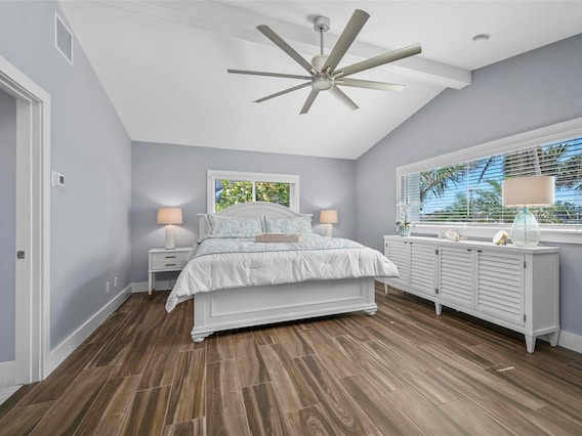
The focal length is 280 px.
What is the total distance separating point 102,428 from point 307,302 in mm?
1890

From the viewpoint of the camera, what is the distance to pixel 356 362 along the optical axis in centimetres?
213

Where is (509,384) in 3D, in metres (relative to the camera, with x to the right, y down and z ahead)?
(1.49, 1.13, 1.80)

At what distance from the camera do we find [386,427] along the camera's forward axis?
1.45 m

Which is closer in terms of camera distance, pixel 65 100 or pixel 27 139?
pixel 27 139

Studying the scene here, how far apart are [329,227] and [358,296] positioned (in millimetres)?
2218

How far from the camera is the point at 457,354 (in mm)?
2218

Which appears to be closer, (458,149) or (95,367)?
(95,367)

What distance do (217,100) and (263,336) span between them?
298cm

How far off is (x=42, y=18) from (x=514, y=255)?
4219mm

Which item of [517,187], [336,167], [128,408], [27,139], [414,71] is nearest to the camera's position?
[128,408]

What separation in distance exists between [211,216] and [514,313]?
3988 mm

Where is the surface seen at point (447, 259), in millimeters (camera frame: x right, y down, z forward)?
(1777, 469, 3043)

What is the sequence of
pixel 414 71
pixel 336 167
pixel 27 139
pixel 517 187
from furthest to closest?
1. pixel 336 167
2. pixel 414 71
3. pixel 517 187
4. pixel 27 139

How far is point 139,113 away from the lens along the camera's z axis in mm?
3878

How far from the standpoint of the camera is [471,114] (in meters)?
3.23

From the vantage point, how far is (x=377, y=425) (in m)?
1.47

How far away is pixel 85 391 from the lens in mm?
1866

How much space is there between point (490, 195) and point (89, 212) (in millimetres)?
4396

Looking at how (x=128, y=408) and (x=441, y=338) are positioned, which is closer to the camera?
(x=128, y=408)

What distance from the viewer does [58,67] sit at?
7.59 ft

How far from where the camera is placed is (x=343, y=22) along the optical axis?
244cm

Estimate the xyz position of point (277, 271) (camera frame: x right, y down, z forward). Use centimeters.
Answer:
(-13, 53, 275)
